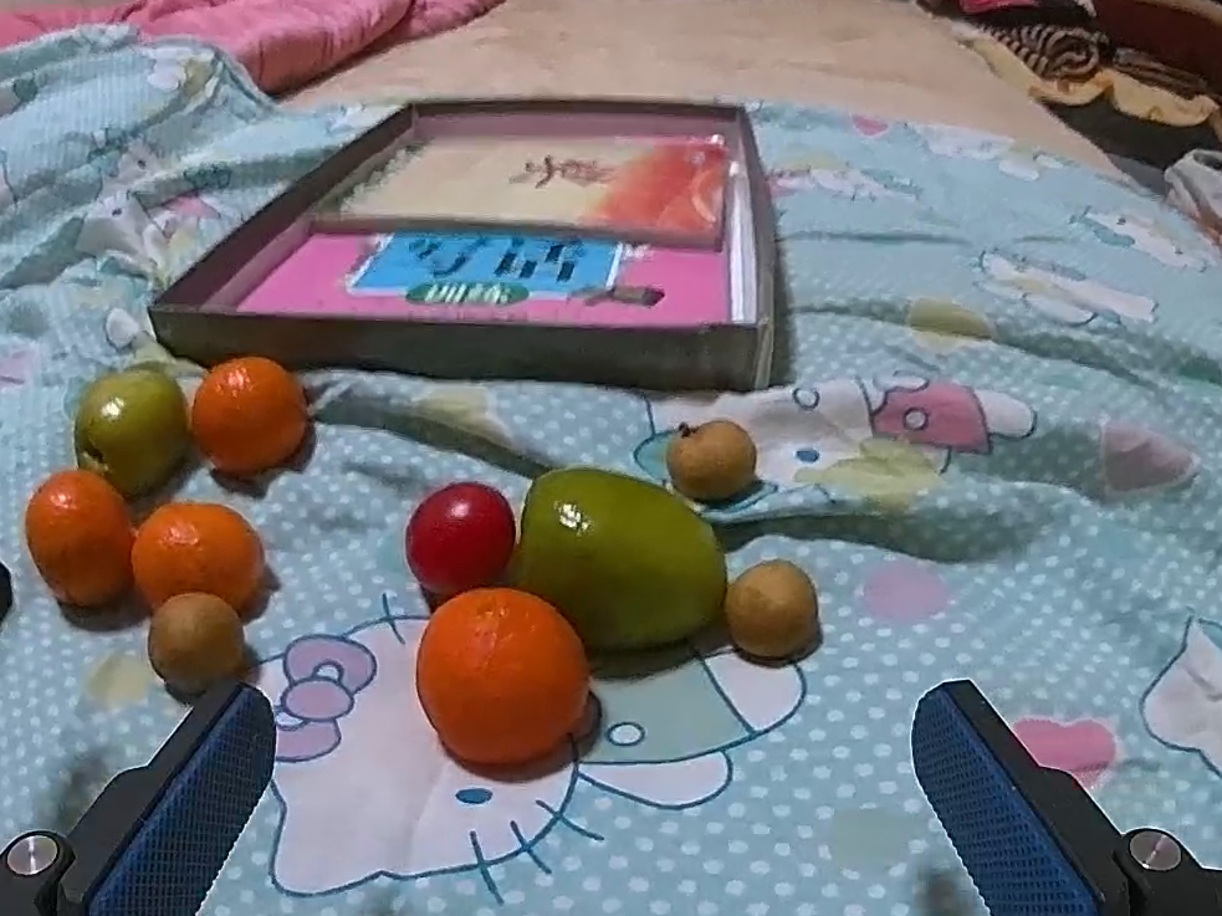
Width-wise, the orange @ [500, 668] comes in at 3.7 centimetres.
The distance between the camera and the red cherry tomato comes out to 18.8 centimetres.
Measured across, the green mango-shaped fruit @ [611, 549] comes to 5.1 centimetres.
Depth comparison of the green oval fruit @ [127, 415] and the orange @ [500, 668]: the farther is the green oval fruit.
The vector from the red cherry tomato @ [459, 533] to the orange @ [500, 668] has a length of 4.5 centimetres.
